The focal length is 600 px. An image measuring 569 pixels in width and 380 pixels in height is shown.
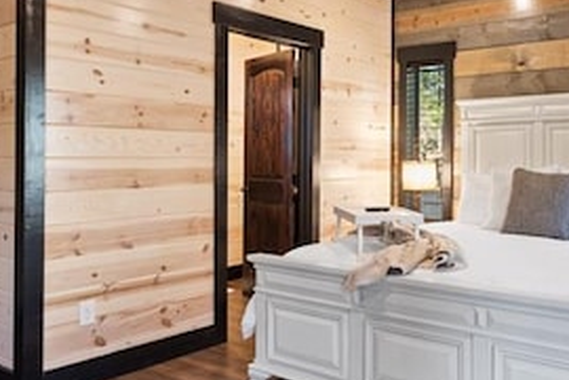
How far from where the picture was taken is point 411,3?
17.6ft

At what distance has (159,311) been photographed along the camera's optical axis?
393cm

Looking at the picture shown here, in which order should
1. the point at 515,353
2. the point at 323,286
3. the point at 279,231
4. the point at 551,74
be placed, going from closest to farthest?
the point at 515,353 < the point at 323,286 < the point at 551,74 < the point at 279,231

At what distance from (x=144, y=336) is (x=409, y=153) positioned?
278cm

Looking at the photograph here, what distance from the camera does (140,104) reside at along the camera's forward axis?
149 inches

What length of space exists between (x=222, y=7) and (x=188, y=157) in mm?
1021

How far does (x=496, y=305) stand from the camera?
2327 mm

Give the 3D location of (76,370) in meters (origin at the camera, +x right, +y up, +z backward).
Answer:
(-1.04, -0.95, -3.58)

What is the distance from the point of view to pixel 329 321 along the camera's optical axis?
120 inches

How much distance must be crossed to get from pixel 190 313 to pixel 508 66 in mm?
3042

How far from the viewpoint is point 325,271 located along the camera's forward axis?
3.00m

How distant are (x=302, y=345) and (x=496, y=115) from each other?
2.55 meters

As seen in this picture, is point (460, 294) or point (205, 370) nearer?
point (460, 294)

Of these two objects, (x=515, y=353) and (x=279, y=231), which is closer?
(x=515, y=353)

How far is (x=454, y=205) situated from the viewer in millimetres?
5015

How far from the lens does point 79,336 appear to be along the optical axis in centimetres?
360

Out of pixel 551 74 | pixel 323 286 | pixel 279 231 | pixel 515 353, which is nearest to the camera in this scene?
pixel 515 353

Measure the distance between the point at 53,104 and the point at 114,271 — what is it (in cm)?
97

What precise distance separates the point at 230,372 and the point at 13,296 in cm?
118

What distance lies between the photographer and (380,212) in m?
3.42

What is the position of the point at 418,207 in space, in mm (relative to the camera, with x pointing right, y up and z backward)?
(1209, -160, -5267)

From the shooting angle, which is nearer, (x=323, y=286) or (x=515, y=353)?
(x=515, y=353)

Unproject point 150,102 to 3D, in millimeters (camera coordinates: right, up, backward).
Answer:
(-743, 525, -3831)
